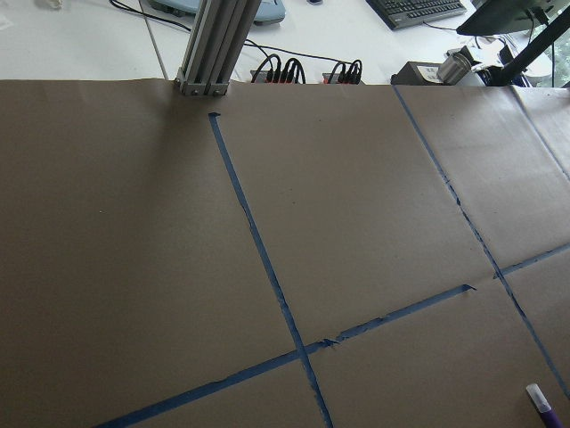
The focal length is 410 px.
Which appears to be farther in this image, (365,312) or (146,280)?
(365,312)

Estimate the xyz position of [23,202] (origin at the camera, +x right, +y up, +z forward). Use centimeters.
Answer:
(-26.9, 1.4, 42.4)

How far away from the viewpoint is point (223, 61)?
0.545 metres

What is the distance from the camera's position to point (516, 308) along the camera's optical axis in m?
0.657

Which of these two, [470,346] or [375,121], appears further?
[375,121]

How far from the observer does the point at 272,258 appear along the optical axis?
0.515 metres

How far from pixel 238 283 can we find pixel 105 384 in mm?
167

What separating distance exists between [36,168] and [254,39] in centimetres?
56.0

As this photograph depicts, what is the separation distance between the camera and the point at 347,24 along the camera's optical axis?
1045 millimetres

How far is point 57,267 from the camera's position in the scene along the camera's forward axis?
0.408 metres

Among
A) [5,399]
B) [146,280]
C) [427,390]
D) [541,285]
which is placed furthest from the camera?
[541,285]

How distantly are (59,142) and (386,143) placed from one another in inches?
19.74

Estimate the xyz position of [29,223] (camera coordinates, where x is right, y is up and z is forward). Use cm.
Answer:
(-25.8, -0.7, 41.7)

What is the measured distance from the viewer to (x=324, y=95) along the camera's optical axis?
2.324 ft

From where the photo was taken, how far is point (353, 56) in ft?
3.236

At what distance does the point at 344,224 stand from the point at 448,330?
206 millimetres

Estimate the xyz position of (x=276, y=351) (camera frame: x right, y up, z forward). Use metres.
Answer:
(-0.010, -0.150, 0.460)

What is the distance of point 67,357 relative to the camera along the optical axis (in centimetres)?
37.6

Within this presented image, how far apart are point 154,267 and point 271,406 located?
7.54 inches

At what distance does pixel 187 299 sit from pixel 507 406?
1.482 ft

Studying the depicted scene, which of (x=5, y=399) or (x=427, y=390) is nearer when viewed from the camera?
(x=5, y=399)

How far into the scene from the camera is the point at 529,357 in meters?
0.617

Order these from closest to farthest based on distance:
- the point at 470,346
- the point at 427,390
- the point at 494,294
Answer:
the point at 427,390, the point at 470,346, the point at 494,294
